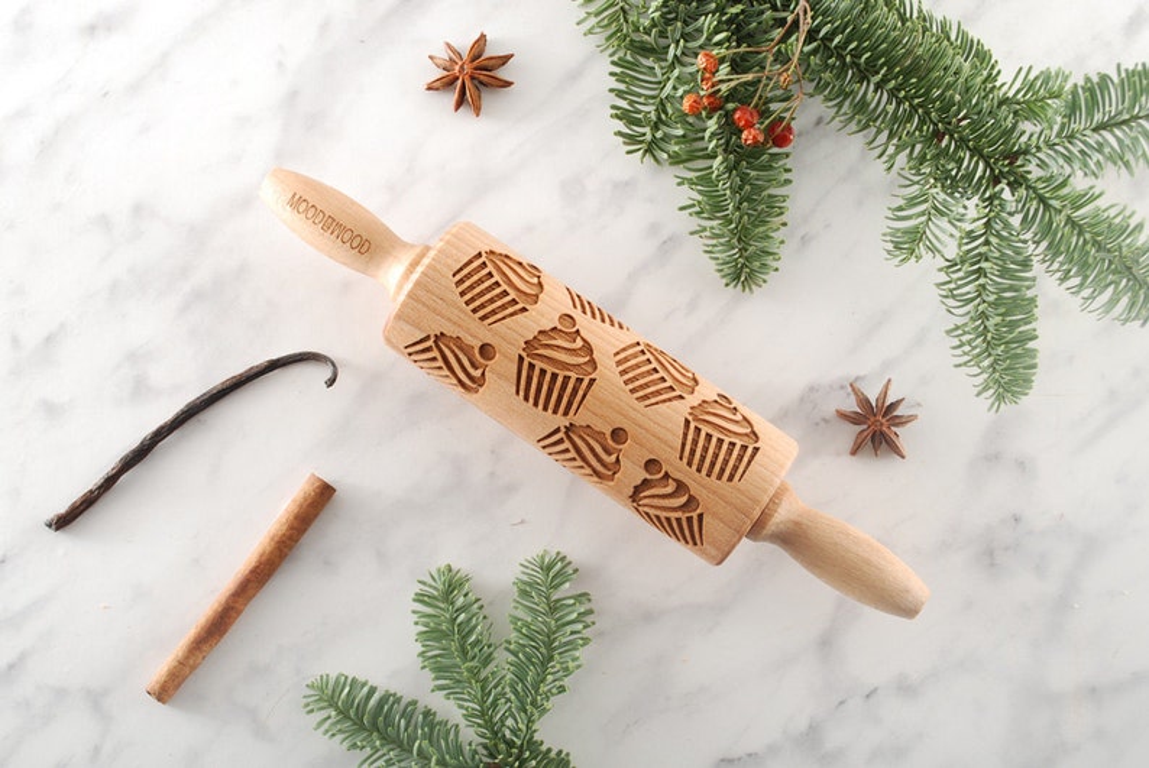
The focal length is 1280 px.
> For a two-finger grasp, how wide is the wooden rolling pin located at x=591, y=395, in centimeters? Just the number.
4.0
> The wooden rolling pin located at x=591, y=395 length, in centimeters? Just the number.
21.1
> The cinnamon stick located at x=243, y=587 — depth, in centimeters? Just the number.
37.9
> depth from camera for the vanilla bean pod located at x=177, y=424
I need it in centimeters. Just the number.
38.3
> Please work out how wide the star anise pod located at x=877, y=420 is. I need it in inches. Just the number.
0.9
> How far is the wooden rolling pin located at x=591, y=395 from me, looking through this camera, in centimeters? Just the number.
34.4
